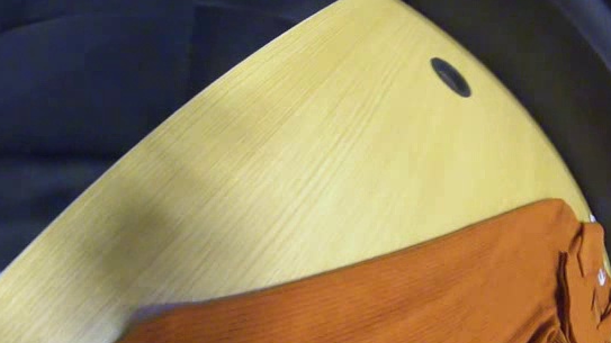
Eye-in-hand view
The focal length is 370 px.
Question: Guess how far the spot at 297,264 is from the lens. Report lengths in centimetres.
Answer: 17.4 centimetres.

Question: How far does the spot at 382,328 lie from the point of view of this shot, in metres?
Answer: 0.180 metres.

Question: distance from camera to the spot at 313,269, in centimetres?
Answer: 17.7 centimetres.

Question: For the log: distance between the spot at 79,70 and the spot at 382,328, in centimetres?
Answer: 48.1 centimetres.

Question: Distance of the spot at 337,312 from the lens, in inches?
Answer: 6.8 inches.

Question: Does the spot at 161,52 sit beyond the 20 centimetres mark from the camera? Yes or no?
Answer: Yes.

